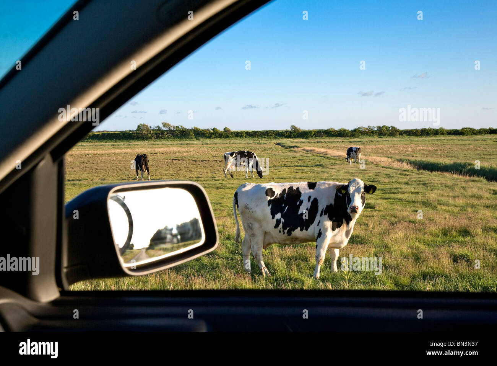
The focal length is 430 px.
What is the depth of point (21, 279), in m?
0.66
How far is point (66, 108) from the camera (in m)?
0.59
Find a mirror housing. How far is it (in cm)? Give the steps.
Pixel: (99, 237)
Edge pixels: (62, 245), (213, 215)
Apparent span = √((213 - 62)² + (245 - 215)²) = 154 px
Actual span ≈ 23.7 cm
Depth = focal length · actual span / apparent span = 430 · 23.7 / 154 = 66.2 cm
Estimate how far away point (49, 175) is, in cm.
66.5
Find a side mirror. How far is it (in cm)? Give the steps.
Pixel: (135, 230)
Edge pixels: (62, 246), (213, 213)
Apparent span = √((213 - 62)² + (246 - 213)²) = 155 px
Actual span ≈ 24.4 cm
Depth = focal length · actual span / apparent span = 430 · 24.4 / 155 = 67.7 cm
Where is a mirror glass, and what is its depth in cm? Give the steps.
Pixel: (154, 223)
Edge pixels: (111, 226), (200, 220)
Apparent span = √((200 - 111)² + (226 - 220)²) = 89 px
Actual span ≈ 14.5 cm
Depth = focal length · actual span / apparent span = 430 · 14.5 / 89 = 70.1 cm
